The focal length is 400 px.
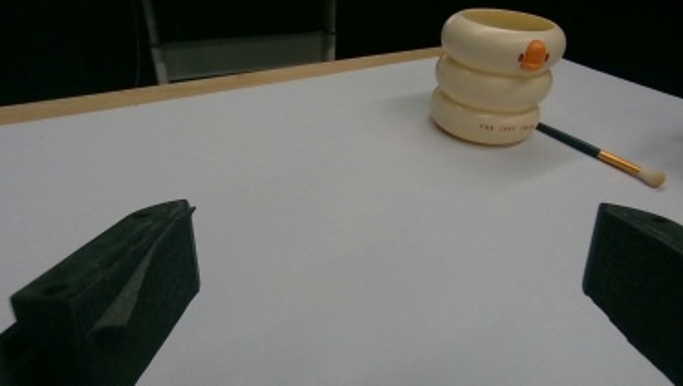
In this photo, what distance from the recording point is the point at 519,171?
1.074ft

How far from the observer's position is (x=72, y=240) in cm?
23.5

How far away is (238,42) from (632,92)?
1.519 meters

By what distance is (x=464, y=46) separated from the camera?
0.321 metres

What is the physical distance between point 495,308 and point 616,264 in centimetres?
14.2

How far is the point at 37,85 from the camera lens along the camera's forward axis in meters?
1.414

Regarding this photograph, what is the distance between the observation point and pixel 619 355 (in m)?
0.190

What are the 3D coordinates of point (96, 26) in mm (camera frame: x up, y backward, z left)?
(588, -1420, 866)

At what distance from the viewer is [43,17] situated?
130.1 centimetres

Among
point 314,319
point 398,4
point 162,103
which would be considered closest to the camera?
point 314,319

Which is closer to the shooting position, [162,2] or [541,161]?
[541,161]

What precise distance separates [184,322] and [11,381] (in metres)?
0.153

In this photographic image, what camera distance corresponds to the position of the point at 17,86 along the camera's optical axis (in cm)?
141.5

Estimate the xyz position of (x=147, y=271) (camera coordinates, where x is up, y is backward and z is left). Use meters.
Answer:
(-0.014, -0.069, 0.034)

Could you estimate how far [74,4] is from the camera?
1326 millimetres

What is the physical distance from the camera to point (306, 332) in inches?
7.58

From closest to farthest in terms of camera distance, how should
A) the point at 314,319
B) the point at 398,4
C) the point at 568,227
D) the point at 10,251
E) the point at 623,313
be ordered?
the point at 623,313 → the point at 314,319 → the point at 10,251 → the point at 568,227 → the point at 398,4

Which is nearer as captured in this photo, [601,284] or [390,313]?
[601,284]

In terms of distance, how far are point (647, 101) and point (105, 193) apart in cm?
58.2

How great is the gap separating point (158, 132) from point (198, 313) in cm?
20.6

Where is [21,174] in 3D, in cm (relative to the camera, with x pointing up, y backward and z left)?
(1.3, -28.6, 22.7)

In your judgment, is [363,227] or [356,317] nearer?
[356,317]

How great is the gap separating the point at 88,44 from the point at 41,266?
1496 millimetres
